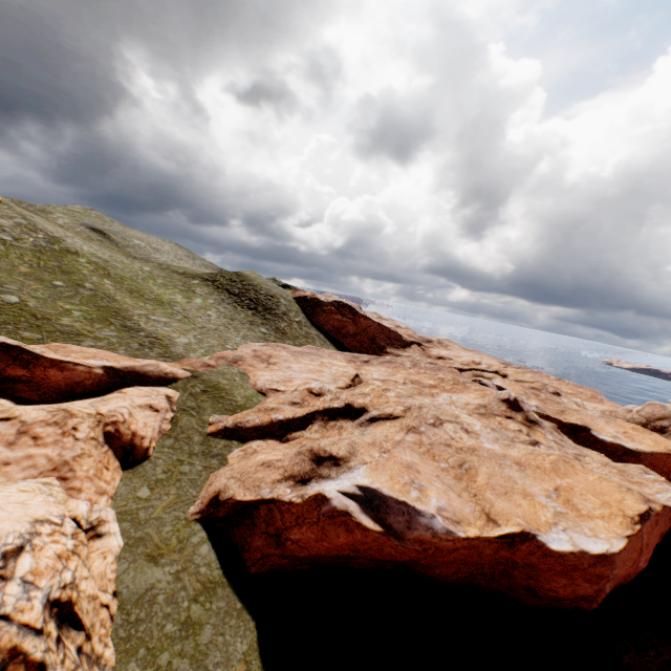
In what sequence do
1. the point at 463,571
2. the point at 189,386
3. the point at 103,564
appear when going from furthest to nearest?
the point at 189,386 → the point at 463,571 → the point at 103,564

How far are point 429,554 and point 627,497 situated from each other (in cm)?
1461

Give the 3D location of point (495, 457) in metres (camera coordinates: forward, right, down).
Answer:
(26.03, 12.41, 9.48)

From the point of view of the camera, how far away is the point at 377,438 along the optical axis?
2275 centimetres

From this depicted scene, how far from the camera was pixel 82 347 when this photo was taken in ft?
86.8

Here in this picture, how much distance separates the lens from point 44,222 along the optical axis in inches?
1903

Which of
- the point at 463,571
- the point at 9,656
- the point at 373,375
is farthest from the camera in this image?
the point at 373,375

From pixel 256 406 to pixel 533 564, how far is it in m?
21.7

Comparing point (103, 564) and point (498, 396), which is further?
point (498, 396)

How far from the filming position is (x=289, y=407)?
2866 centimetres

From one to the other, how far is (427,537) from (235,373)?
74.2ft

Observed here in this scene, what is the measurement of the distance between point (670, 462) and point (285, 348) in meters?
49.3

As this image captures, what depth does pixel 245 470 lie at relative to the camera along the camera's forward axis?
67.5ft

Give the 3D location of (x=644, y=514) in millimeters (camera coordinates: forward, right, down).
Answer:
(20406, 18780, 10873)

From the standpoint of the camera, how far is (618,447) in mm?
41250

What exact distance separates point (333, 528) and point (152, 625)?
27.2ft

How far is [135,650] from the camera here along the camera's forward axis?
13039 millimetres

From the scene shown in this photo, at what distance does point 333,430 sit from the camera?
1072 inches

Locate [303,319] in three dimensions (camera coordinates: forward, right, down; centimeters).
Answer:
(5966, -569, -289)

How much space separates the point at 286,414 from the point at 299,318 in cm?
3284

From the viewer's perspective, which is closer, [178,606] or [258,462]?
[178,606]

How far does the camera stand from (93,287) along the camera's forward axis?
37094 millimetres

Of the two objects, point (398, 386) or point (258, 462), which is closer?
point (258, 462)
